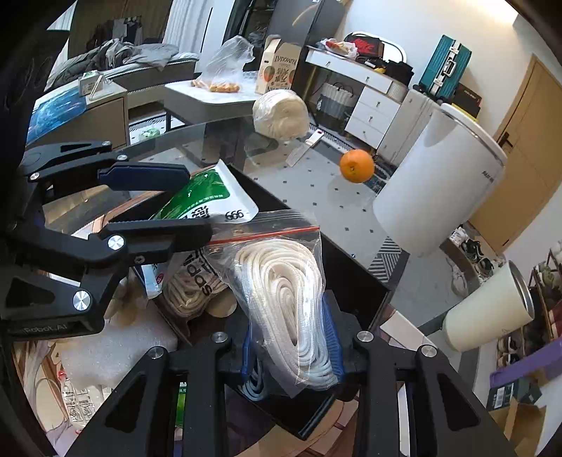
Input: Guess how far point <320, 182> is from the lens.
Output: 35.0 centimetres from the camera.
Input: Depth to point <259, 151>, please.
Output: It's about 35.9 centimetres away.
Input: Is the camera closer to point <314, 161> than to point <197, 75>?
Output: yes
Input: which of point <413, 185> and point <391, 164> does the camera see from farther away
Output: Farther: point <391, 164>
Input: Report the point-to-point distance between point <413, 185> and point <382, 88>.
Output: Roughly 165.0 centimetres in a straight line.
Input: What's the distance from my viewpoint to point <382, 88>?
Output: Roughly 128.9 centimetres.
Input: Between point <197, 75> and point <391, 164>, how far is it?
Output: It's about 194.5 centimetres.
Input: Point <259, 151> from point <320, 182>, distance?
Output: I get 12.4 centimetres.
